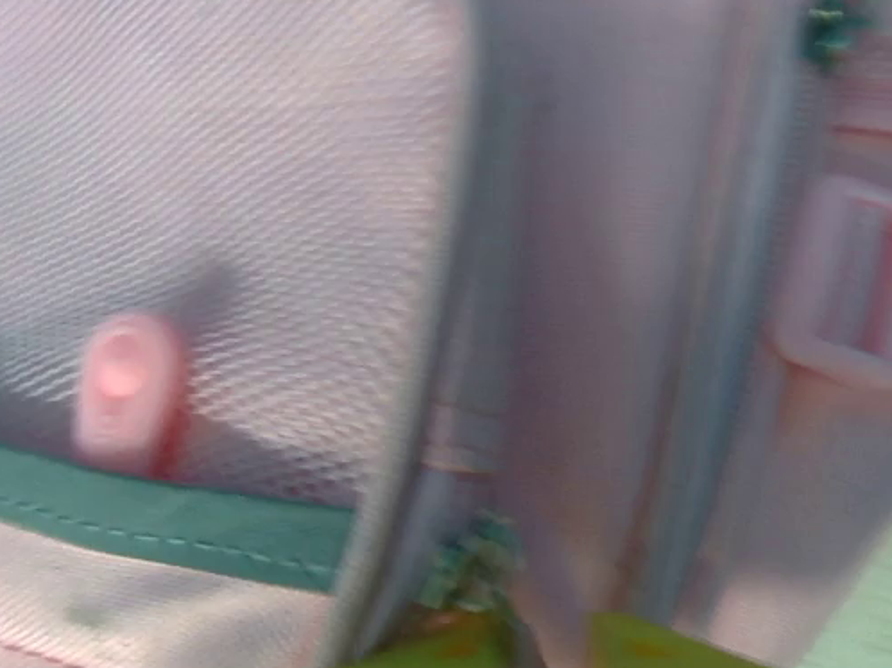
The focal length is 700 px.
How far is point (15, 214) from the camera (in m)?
0.133
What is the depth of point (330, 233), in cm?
11.5
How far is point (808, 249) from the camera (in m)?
0.146
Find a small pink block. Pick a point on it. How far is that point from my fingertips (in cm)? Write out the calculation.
Where the fingertips would meet: pixel (548, 647), depth ≈ 9.3 cm
Small pink block: pixel (131, 387), depth ≈ 11.8 cm
Ahead = object depth - fingertip depth = 11.8 - 9.3 = 2.5 cm
Right of the fingertips ≈ -7.0 cm
Down from the fingertips ≈ -3.4 cm
Total distance = √(ahead² + right² + down²) = √(2.5² + (-7.0)² + (-3.4)²) = 8.2 cm
